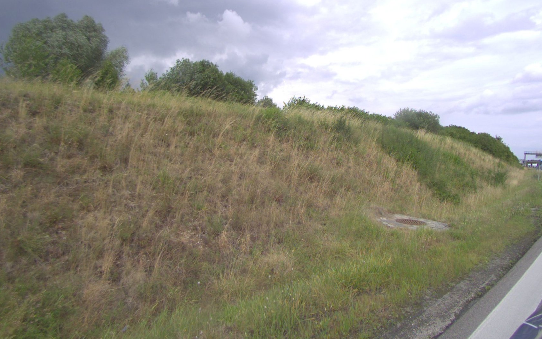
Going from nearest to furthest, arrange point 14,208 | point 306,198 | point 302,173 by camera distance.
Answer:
point 14,208 < point 306,198 < point 302,173

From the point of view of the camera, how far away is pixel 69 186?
5.68 meters

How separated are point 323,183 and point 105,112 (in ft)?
20.1

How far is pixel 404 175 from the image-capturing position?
13.8 metres

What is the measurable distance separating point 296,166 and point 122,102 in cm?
525

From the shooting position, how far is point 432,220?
27.7 feet

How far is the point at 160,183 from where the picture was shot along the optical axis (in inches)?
261

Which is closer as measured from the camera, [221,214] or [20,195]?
[20,195]

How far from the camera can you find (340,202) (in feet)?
28.5

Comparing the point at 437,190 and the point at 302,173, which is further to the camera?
the point at 437,190

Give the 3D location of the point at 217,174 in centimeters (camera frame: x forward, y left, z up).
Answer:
(776, 130, -11)

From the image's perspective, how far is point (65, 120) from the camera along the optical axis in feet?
22.7

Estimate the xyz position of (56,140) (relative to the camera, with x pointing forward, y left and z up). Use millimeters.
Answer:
(6356, 4214, 560)

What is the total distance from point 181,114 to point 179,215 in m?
4.26

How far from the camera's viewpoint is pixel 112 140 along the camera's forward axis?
7.09 meters

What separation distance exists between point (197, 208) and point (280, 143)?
522 cm

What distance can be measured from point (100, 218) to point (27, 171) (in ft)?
5.21

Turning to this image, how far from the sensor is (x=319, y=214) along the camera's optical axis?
8104mm

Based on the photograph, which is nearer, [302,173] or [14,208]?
[14,208]

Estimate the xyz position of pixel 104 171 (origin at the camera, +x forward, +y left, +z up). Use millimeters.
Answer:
(6290, 3242, -29)

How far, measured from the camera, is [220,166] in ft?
26.4

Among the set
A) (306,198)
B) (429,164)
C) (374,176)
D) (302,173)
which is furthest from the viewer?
(429,164)

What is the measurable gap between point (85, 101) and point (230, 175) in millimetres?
4009
